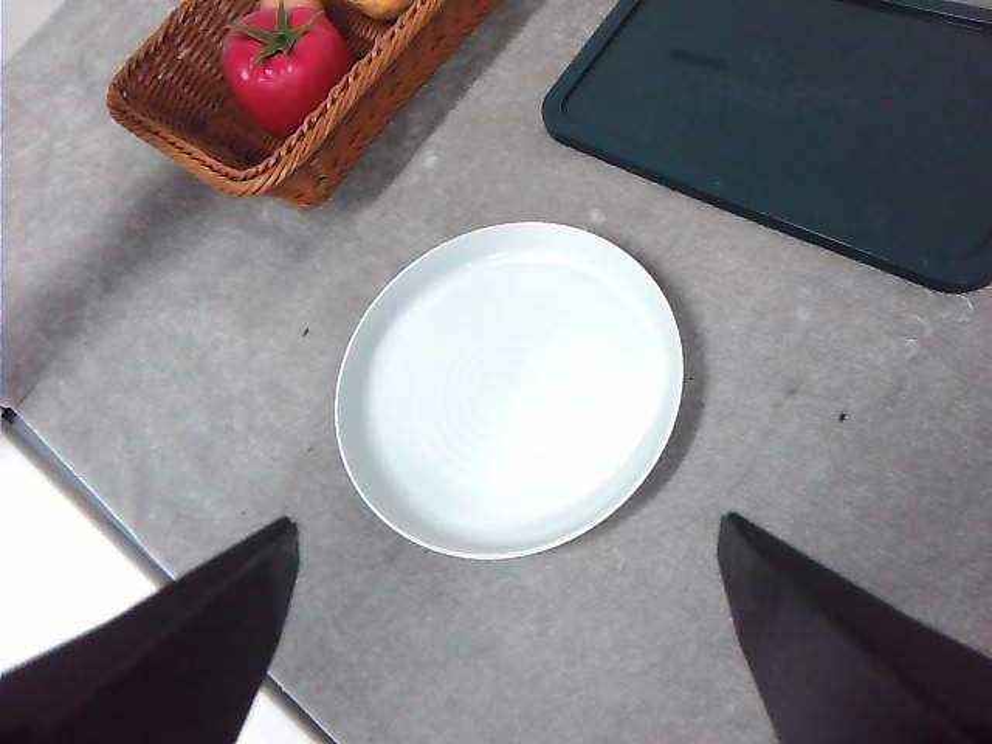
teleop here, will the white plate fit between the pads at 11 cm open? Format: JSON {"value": false}
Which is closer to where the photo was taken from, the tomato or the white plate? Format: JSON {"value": "white plate"}
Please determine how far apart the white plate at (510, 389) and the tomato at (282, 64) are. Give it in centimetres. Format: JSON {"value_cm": 26.3}
